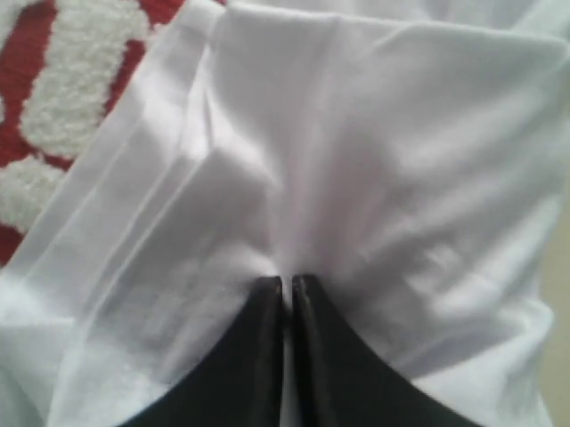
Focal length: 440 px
How far are the spot at column 428, row 140 and the spot at column 485, row 143 from each other in centimetres? Return JSON.
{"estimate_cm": 1.6}
Give the depth of the spot at column 419, row 76 relative to the camera. (in centimetres) Return JSON.
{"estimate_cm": 12.4}
How far apart are the spot at column 419, row 76 and the spot at column 94, row 26 in real space, point to point in centimetres? Return JSON.
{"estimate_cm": 9.8}
Determine the distance from the spot at column 292, row 237 to the spot at column 183, row 91. (in centimetres) Return JSON.
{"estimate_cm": 5.4}
The spot at column 94, row 26 — depth in centimetres? Return JSON.
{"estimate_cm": 13.7}
How far is the spot at column 428, row 140 from me, looking through this camera in centimetres? Return JSON.
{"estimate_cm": 12.2}
What distance is the spot at column 183, row 91 from the camera at in centimetres? Return JSON.
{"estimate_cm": 13.2}
